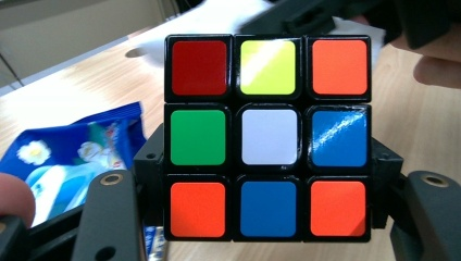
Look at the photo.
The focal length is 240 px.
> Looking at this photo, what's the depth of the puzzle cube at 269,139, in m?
Around 0.070 m.
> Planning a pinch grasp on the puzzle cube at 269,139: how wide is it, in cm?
It's about 6.1 cm across.
